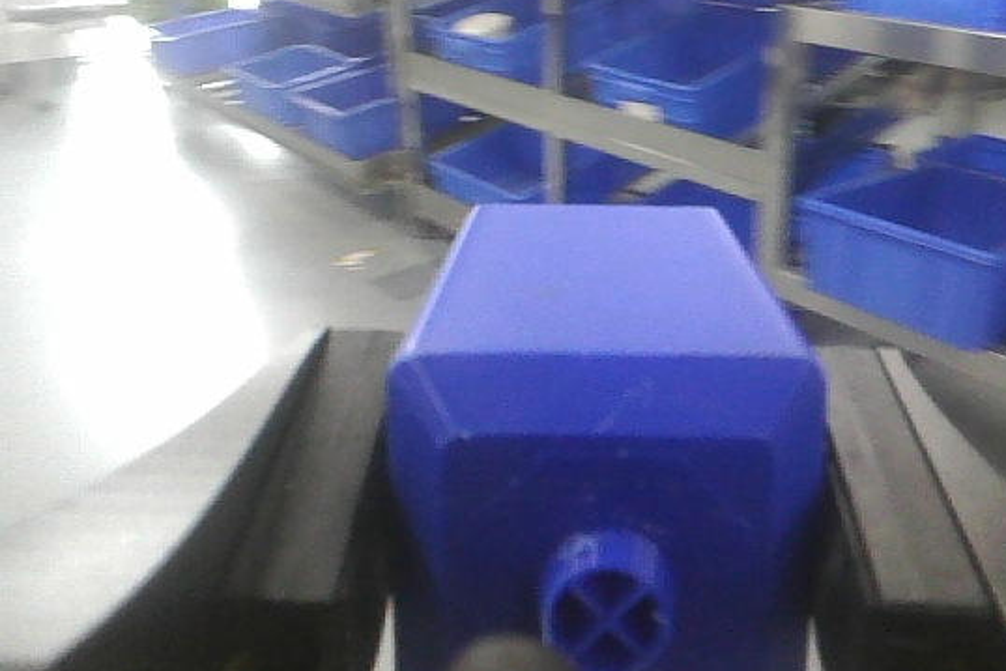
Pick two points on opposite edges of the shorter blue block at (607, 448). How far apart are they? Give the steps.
True size ≈ 4.2 cm
Edges: (389, 448), (825, 448)
Size in pixels = 825 - 389 = 436 px
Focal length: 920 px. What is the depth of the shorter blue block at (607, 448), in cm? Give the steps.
Distance = focal length * true size / size in pixels = 920 * 4.2 / 436 = 8.9 cm
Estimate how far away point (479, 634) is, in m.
0.087
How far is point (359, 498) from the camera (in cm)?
8.5
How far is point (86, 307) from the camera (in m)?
2.454
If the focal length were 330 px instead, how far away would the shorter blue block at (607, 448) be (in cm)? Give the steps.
Distance = focal length * true size / size in pixels = 330 * 4.2 / 436 = 3.2 cm
